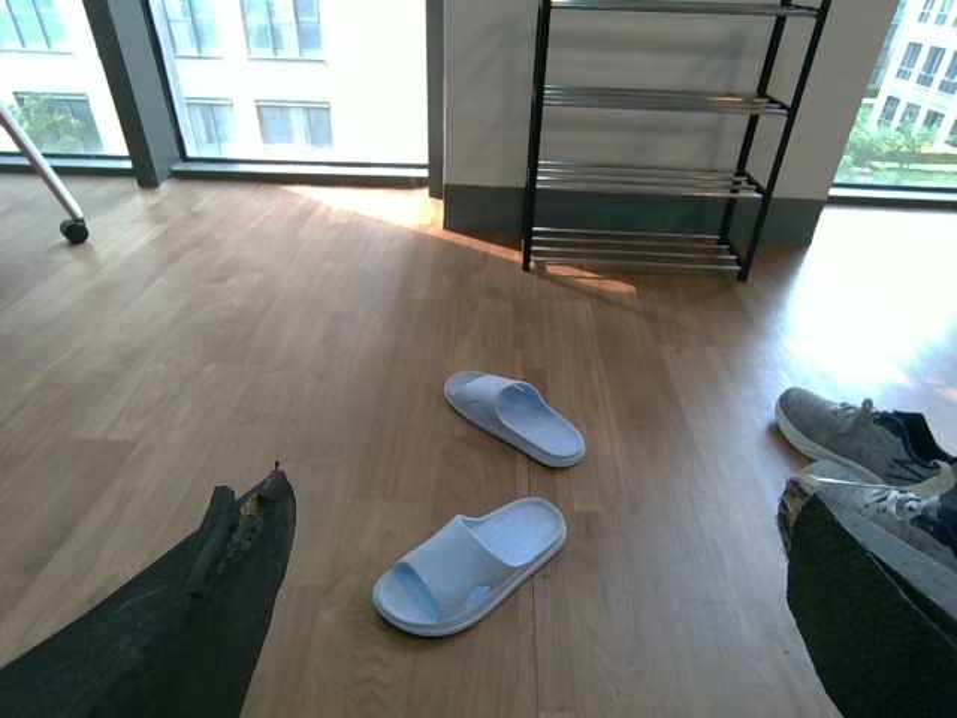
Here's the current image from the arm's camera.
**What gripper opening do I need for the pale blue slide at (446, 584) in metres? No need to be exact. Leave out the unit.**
0.1

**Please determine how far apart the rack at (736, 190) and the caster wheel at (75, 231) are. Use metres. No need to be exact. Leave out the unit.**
1.6

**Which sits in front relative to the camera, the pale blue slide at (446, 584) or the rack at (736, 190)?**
pale blue slide

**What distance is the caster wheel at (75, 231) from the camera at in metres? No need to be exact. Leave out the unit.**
1.4

